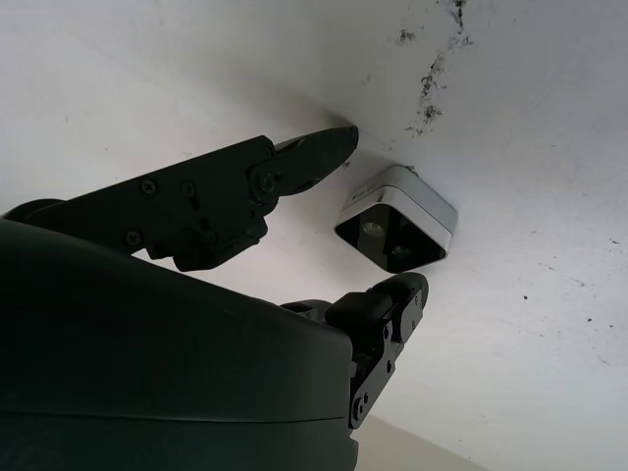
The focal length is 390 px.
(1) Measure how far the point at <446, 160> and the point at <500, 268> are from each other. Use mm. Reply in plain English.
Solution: Best guess: 74 mm.
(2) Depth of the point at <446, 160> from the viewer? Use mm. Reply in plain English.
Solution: Close to 156 mm.
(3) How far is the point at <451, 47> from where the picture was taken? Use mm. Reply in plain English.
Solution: Around 121 mm.
